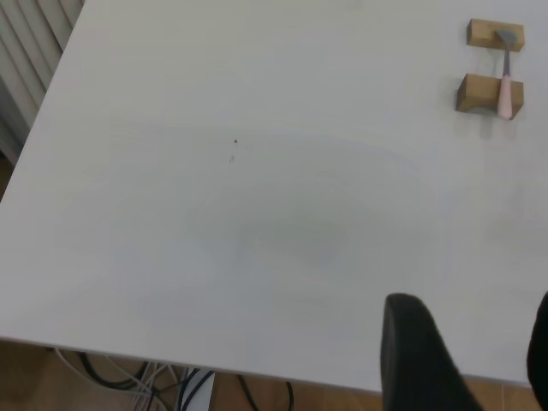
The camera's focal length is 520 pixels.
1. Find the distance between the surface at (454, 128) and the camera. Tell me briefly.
Its depth is about 56.4 centimetres.
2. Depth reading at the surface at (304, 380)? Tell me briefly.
It's 45.3 centimetres away.
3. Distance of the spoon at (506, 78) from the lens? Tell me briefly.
Its depth is about 55.4 centimetres.
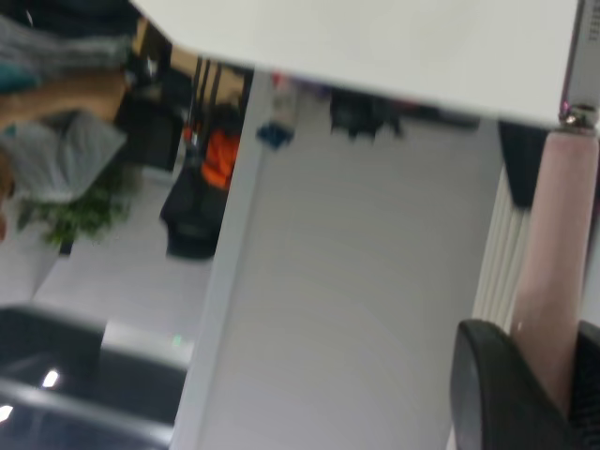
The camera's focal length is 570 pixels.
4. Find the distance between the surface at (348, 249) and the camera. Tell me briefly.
Its depth is about 151.9 centimetres.
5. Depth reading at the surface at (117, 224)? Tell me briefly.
It's 406.9 centimetres away.
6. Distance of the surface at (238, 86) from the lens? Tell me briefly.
Its depth is about 330.1 centimetres.
